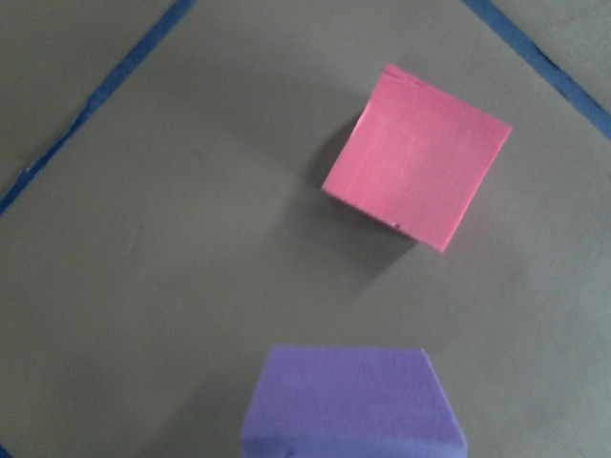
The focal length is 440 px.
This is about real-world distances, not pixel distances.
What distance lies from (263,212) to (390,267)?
0.081 m

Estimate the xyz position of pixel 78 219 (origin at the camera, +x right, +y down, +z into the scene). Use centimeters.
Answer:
(-14.0, -0.5, 27.1)

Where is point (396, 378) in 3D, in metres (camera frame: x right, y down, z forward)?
(0.028, 0.047, 0.139)

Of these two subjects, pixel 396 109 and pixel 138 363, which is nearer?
pixel 396 109

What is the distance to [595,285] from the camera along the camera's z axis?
0.244 meters

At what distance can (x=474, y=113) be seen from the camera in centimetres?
18.6

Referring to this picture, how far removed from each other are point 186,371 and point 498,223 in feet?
0.664

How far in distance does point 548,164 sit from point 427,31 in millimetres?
100

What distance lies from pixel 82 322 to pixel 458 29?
281 mm

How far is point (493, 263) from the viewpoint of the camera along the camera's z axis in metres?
0.249

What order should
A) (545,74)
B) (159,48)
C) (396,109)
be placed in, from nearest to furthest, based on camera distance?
(396,109) < (545,74) < (159,48)

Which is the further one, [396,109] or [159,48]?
[159,48]

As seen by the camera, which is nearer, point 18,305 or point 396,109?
point 396,109

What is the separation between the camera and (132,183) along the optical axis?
0.267 metres

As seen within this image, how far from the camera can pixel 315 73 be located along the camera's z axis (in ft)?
0.835

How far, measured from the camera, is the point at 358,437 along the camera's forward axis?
0.369ft

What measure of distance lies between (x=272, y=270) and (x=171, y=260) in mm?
62

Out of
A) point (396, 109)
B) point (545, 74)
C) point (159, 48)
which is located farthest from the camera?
point (159, 48)

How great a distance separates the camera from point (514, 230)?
24.7cm

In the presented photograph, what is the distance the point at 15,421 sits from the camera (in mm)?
279

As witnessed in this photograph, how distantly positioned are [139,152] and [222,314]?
0.110 meters

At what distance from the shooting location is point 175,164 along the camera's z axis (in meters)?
0.264

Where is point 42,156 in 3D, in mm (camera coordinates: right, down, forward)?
(-163, -44, 272)
